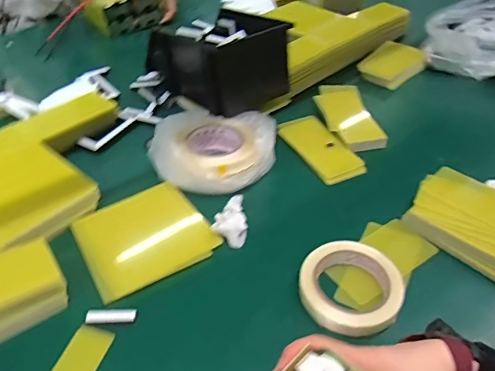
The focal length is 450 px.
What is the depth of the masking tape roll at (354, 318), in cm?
51.4
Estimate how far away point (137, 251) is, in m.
0.570
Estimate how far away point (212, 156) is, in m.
0.641
